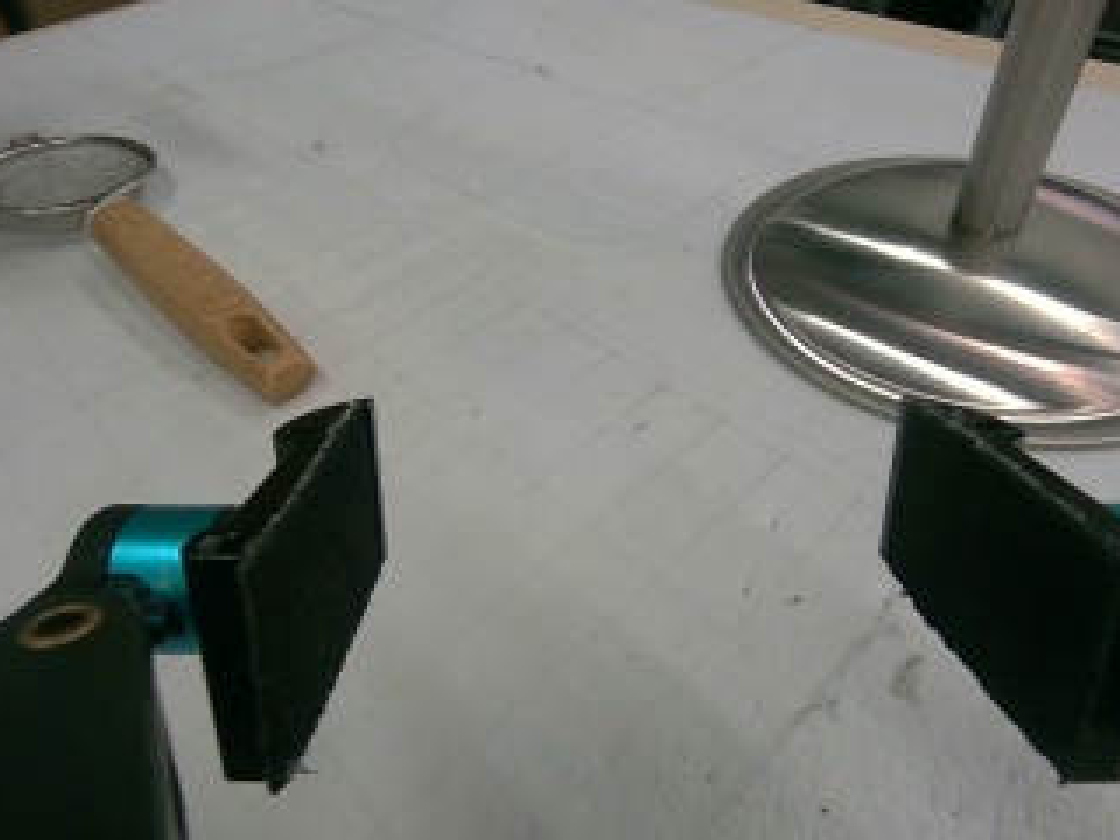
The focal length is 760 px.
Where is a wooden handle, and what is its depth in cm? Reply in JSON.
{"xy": [176, 274], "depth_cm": 23.2}
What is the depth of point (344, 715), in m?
0.147
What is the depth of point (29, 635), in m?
0.063
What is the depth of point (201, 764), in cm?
13.9
